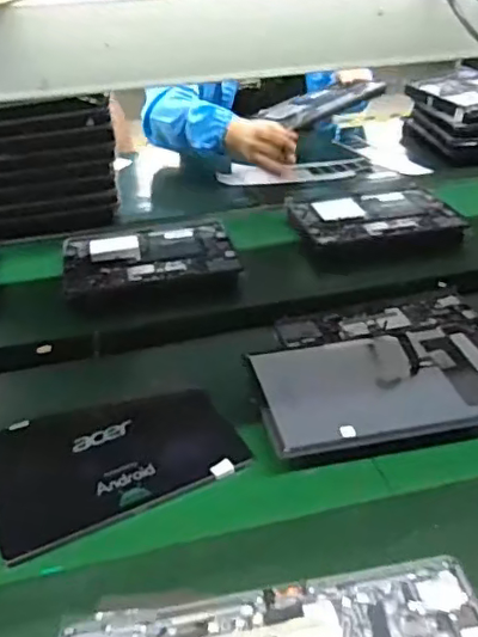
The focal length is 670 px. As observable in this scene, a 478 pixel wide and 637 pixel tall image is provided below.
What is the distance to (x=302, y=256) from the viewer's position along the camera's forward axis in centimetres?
100.7

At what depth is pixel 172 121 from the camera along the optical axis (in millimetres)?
1251

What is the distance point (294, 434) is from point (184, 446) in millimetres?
115

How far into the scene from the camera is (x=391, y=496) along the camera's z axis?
0.64 meters

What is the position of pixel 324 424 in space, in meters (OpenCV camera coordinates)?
(0.085, 0.106, 0.682)

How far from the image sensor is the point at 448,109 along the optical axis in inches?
52.29

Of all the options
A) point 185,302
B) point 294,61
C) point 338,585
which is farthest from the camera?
point 185,302

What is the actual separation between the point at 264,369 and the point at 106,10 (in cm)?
46.7

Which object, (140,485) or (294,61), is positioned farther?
(140,485)

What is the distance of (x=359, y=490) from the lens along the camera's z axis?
64.4 centimetres

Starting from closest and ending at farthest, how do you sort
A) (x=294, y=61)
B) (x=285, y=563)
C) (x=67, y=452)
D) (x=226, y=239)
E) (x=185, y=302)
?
(x=294, y=61) → (x=285, y=563) → (x=67, y=452) → (x=185, y=302) → (x=226, y=239)

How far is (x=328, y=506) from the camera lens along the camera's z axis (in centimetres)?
63.3

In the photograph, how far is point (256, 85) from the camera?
139.1 cm

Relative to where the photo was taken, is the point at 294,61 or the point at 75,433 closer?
the point at 294,61

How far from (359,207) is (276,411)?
1.749 feet

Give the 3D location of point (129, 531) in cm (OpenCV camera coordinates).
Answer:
(-10.0, 19.2, 61.5)

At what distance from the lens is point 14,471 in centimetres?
66.7

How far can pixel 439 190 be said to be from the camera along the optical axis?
1266mm

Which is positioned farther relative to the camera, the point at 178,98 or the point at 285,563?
the point at 178,98

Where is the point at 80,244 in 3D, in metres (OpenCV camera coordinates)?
(-0.247, -0.116, 1.022)

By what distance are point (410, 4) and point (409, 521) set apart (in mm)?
441

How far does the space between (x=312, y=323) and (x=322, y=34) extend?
0.50m

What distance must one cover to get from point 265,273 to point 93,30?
0.65 m
